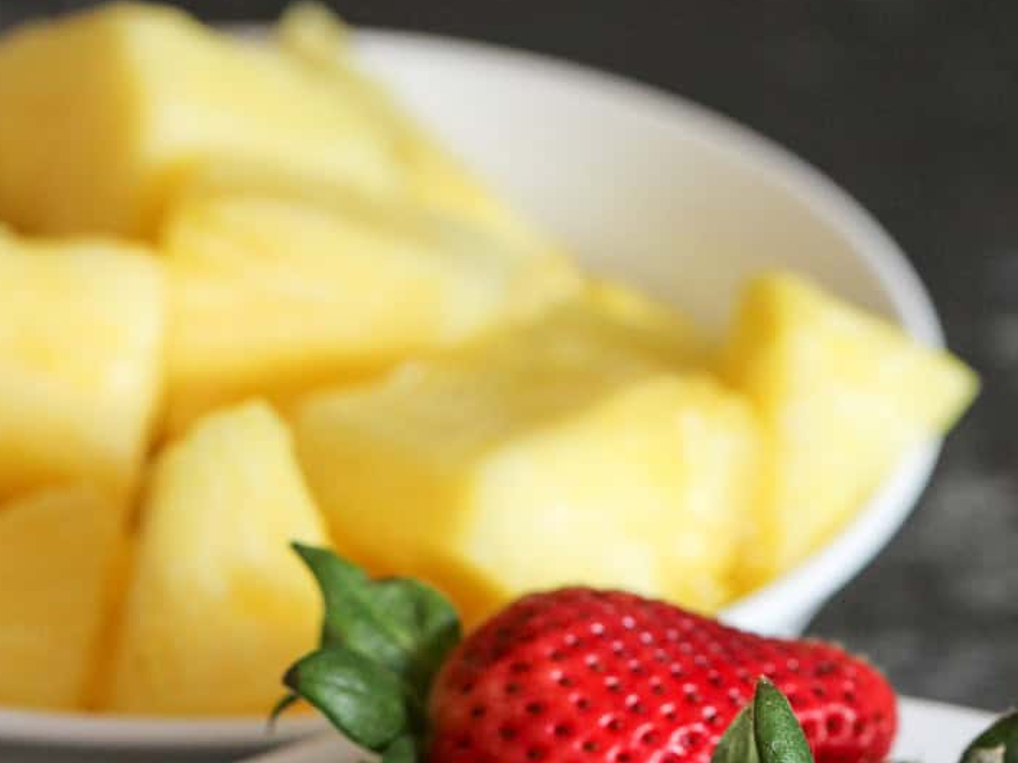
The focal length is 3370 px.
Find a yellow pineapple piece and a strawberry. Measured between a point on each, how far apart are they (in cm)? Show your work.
Yellow pineapple piece: at (539, 467), depth: about 38.7 cm
Strawberry: at (552, 720), depth: about 29.6 cm
Offset in the image plane: about 3.1 cm
Depth offset = 38.7 - 29.6 = 9.1 cm
Straight-line distance = sqrt(offset in the image plane^2 + depth offset^2) = sqrt(3.1^2 + 9.1^2) = 9.6 cm
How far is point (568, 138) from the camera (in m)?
0.521
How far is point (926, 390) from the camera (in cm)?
42.1
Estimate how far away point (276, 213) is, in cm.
41.7
